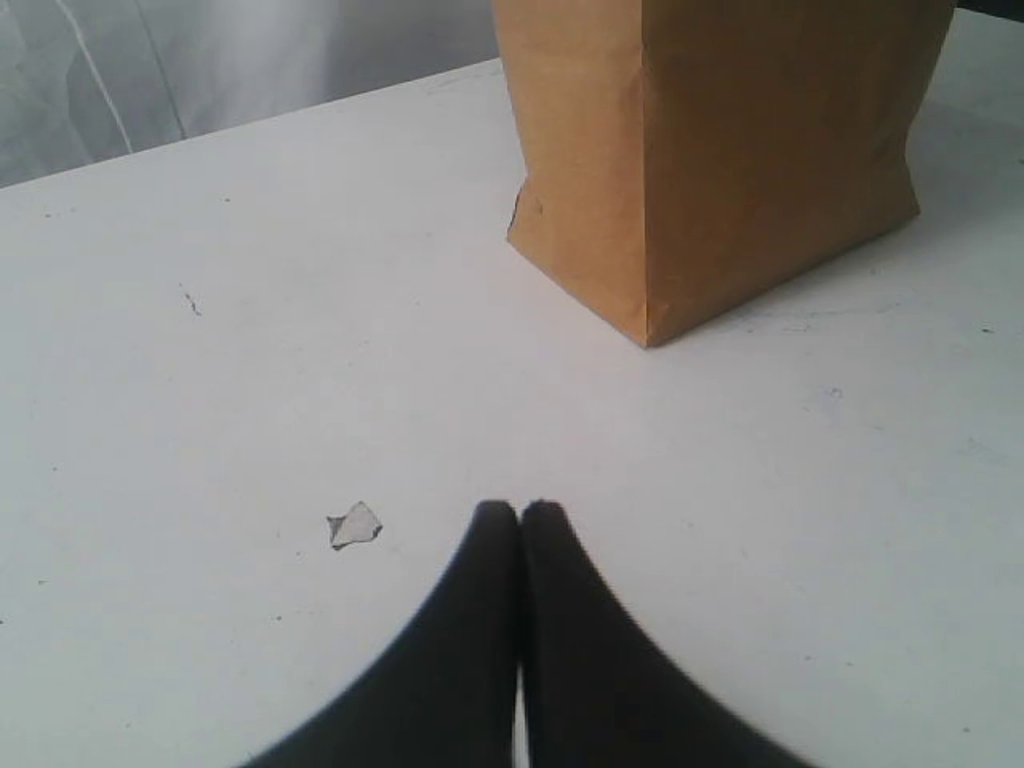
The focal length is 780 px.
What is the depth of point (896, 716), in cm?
24.4
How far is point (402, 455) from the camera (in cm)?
35.2
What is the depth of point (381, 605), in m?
0.289
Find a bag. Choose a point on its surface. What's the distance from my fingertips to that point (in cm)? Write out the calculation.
Where the fingertips would meet: pixel (521, 557), depth ≈ 12.0 cm
Bag: pixel (720, 144), depth ≈ 35.2 cm
Ahead = object depth − fingertip depth = 35.2 − 12.0 = 23.2 cm
Right of the fingertips ≈ 9.2 cm
Down from the fingertips ≈ -12.2 cm
Distance = √(ahead² + right² + down²) = √(23.2² + 9.2² + (-12.2)²) = 27.8 cm
